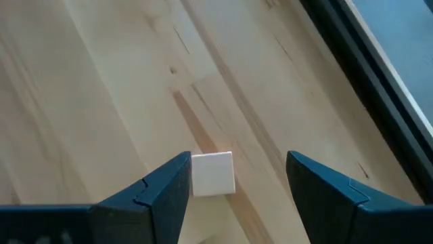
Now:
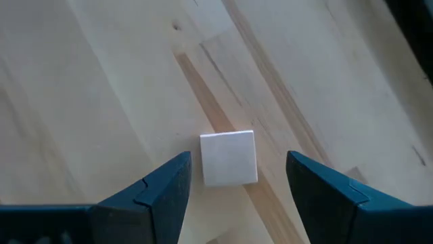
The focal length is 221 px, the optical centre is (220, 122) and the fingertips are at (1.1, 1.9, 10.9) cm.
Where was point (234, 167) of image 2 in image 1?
[217, 181]
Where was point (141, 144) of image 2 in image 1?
[142, 163]
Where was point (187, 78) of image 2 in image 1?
[181, 110]
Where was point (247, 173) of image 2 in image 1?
[228, 185]
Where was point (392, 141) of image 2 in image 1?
[341, 159]
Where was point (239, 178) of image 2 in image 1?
[222, 189]
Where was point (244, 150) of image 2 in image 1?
[225, 167]
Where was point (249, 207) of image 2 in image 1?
[230, 213]
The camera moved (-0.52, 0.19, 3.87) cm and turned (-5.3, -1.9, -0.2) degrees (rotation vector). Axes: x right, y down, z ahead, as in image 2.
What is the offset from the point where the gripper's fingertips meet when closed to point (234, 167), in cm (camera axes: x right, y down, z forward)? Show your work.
In image 1: (217, 181)
Lens distortion: small
Without the rotation = (217, 181) rotated by (5.3, 1.9, 0.2) degrees = (224, 160)
Disparity in x = 224 − 234 = -10 px
Pixels from centre = 224 − 220 = 4 px
Depth = (focal length × move right − pixels from centre × move ahead) ÷ disparity = (221 × (-0.52) − 4 × 3.87) ÷ (-10) = (-114.92 − 15.48) ÷ (-10) = -130.4 ÷ (-10) = 13.0 cm
Right of the camera = (x − centre x) × depth ÷ focal length = (234 − 220) × 13.0 ÷ 221 = 0.8 cm
Down from the camera = (y − centre y) × depth ÷ focal length = (167 − 122) × 13.0 ÷ 221 = 2.6 cm
From the fingertips = (right, down, depth) − fingertips = (0.8, 2.6, 13.0) − (1.1, 1.9, 10.9) = (-0.3, 0.7, 2.1) cm
Between the fingers? no
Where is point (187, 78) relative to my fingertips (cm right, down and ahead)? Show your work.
In image 1: (181, 110)
Lens distortion: small, but the shift is too small to rely on once the turn is undone
Depth ≈ 14.0 cm
Right of the camera = (x − centre x) × depth ÷ focal length = (187 − 220) × 14.0 ÷ 221 = -2.1 cm
Down from the camera = (y − centre y) × depth ÷ focal length = (78 − 122) × 14.0 ÷ 221 = -2.8 cm
From the fingertips = (right, down, depth) − fingertips = (-2.1, -2.8, 14.0) − (1.1, 1.9, 10.9) = (-3.2, -4.7, 3.1) cm
Between the fingers? no
